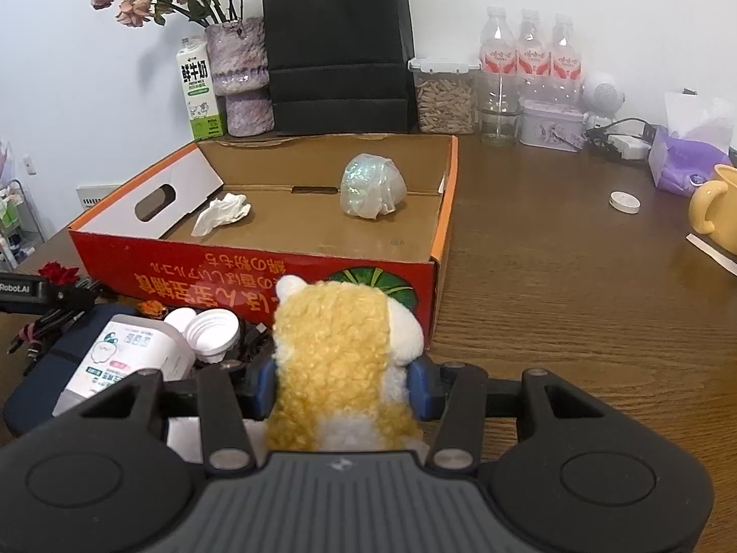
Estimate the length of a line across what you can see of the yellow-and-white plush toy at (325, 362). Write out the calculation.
Real size: about 4.0 cm
Edge pixels: (277, 362), (408, 364)
Size in pixels = sqrt((408 - 277)^2 + (364 - 362)^2) = 131 px
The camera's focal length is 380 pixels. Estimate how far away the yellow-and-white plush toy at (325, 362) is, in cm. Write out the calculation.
Distance = focal length * real size / size in pixels = 380 * 4.0 / 131 = 11.6 cm
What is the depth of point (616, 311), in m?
0.233
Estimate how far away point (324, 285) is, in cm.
12.9
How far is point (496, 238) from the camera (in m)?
0.329
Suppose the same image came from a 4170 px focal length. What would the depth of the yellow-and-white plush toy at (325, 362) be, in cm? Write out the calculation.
Distance = focal length * real size / size in pixels = 4170 * 4.0 / 131 = 127.3 cm
